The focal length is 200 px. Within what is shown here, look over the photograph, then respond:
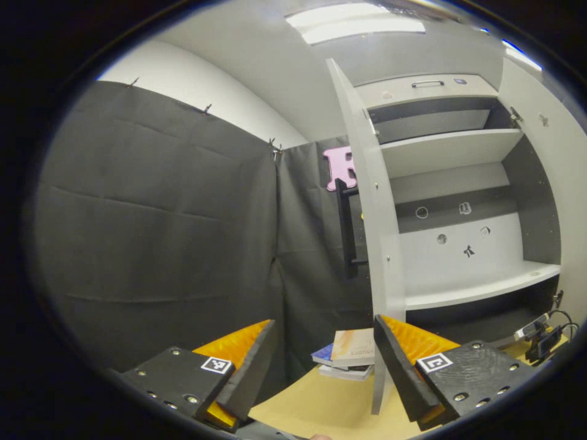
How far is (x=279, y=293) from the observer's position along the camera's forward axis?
3.719 feet

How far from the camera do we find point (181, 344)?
1.970ft

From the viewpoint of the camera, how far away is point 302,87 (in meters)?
2.121

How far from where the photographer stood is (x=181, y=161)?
2.845 ft

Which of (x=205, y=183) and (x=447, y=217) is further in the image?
(x=205, y=183)

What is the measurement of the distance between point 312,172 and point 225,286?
0.963 meters

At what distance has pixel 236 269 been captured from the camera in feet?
3.215

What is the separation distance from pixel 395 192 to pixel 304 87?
247.8 centimetres

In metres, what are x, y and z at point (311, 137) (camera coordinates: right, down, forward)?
(0.294, -1.765, 3.360)

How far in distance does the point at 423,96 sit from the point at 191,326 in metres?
1.345

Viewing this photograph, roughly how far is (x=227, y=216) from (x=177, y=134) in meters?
0.610

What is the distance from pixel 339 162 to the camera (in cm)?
124.2

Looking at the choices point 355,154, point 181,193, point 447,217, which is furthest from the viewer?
point 181,193

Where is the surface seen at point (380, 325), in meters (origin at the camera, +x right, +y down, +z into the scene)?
(0.065, 0.095, 0.122)

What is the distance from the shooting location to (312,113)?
2.717 m

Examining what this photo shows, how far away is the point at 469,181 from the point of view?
476 millimetres

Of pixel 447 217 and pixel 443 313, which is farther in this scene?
pixel 447 217
